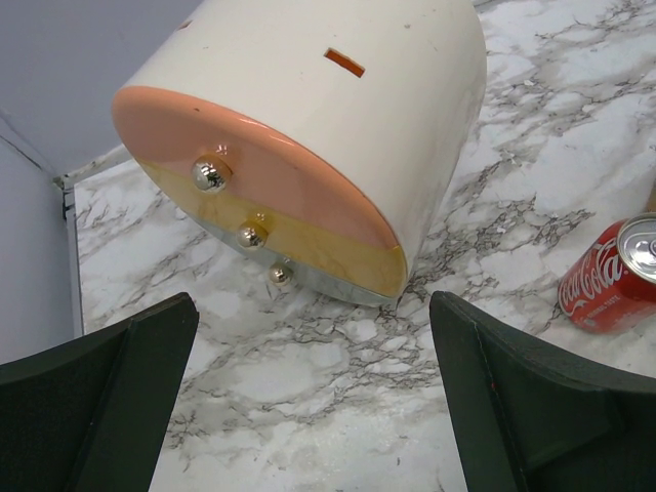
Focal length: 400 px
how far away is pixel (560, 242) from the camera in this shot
15.4 in

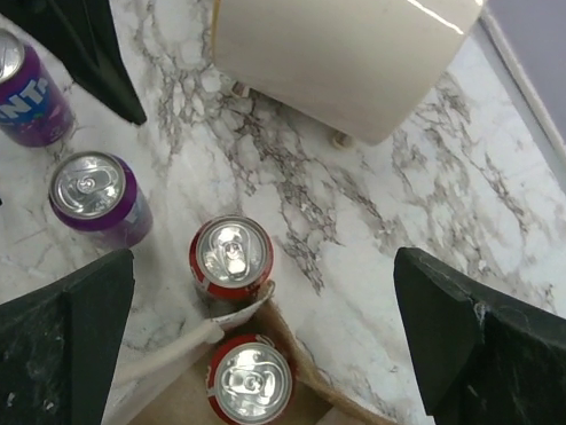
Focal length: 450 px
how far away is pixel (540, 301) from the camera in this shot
19.3 in

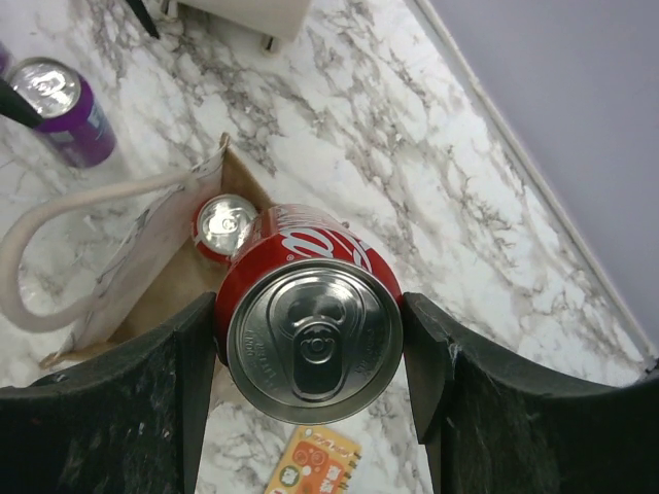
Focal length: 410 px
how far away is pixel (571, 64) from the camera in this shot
20.1 in

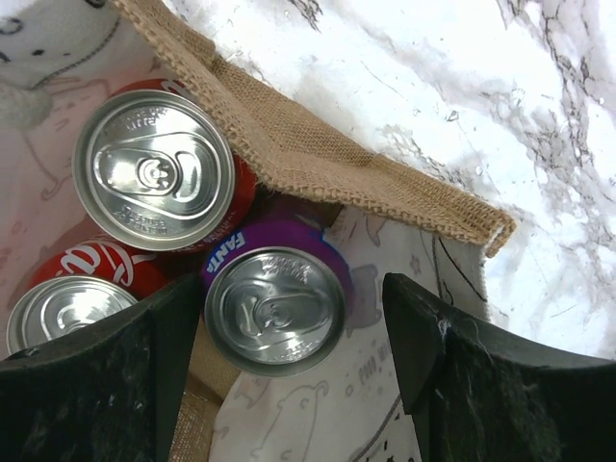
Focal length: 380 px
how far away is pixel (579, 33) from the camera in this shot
9.5 in

